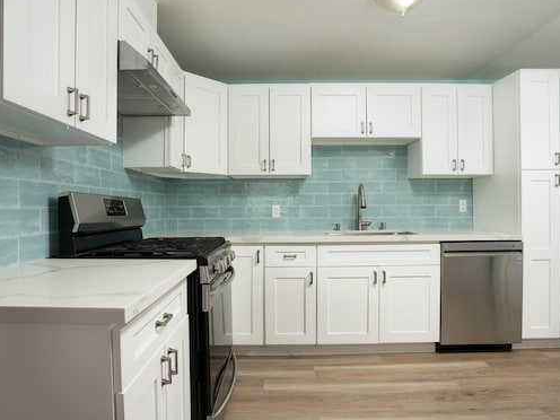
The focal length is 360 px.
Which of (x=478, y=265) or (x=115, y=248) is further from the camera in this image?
(x=478, y=265)

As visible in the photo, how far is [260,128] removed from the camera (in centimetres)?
301

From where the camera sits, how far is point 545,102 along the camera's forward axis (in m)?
2.81

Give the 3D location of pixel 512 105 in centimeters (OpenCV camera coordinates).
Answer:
(183, -82, 287)

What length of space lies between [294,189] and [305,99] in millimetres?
805

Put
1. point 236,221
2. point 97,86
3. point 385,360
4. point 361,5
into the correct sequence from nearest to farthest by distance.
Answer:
point 97,86, point 361,5, point 385,360, point 236,221

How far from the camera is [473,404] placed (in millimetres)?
2054

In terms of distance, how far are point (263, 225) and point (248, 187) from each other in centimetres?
37

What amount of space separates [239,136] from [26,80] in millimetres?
2122

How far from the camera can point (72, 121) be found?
3.81 ft

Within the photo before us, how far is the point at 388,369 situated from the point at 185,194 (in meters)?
2.21

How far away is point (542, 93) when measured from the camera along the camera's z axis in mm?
2813

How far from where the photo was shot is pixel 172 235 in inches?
111

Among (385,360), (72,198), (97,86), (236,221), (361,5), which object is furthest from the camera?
(236,221)

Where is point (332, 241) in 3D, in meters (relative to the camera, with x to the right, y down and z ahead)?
(0.39, 0.23, 2.69)

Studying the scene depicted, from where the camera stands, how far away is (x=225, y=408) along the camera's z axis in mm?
1938

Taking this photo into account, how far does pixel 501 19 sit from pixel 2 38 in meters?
2.75

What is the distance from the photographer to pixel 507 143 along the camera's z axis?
9.59 feet

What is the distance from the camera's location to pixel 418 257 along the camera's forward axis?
274 cm

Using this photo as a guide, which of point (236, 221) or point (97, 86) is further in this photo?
point (236, 221)

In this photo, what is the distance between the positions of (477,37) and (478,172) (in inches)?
42.2

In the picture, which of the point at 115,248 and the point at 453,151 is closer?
the point at 115,248

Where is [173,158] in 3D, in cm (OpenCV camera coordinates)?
(-76, -37, 251)
